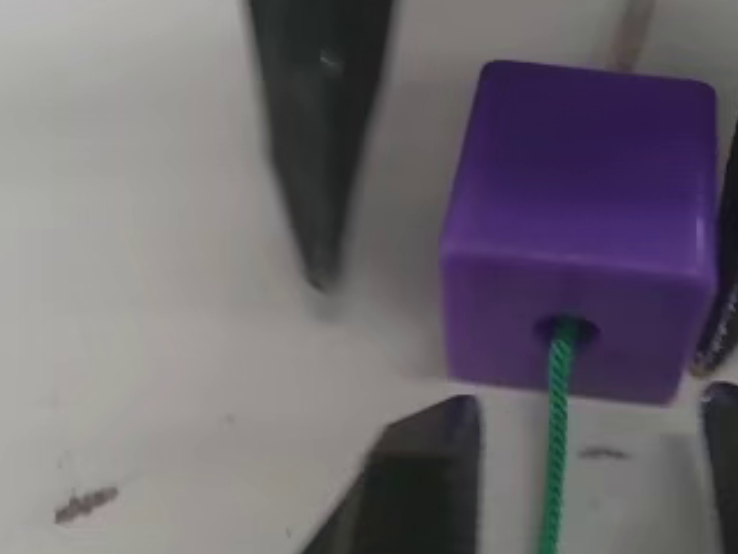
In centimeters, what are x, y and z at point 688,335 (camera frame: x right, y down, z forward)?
(3.3, 0.6, 9.1)

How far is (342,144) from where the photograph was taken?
0.11 meters

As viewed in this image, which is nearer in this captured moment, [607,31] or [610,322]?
[610,322]

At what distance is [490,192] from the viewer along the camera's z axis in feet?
0.33

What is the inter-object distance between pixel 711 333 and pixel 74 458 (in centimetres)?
7.8

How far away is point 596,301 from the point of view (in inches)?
3.73

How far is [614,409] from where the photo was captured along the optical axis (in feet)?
0.34

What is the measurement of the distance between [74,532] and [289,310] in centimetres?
3.7

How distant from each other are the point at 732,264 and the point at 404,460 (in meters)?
0.05

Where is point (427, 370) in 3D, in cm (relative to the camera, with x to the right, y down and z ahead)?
(0.8, 1.2, 11.5)

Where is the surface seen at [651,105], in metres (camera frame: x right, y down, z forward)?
(0.033, -0.020, 0.104)

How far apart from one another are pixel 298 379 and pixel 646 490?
0.04 meters

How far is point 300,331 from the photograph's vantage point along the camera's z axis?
121 mm

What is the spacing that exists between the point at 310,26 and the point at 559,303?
0.04m

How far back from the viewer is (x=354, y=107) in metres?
0.11

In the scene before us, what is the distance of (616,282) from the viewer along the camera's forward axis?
0.299ft

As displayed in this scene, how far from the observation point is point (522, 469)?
0.10 meters

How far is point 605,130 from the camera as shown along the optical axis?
0.335 ft

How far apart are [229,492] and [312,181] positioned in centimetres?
3.8

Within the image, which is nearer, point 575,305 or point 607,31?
point 575,305
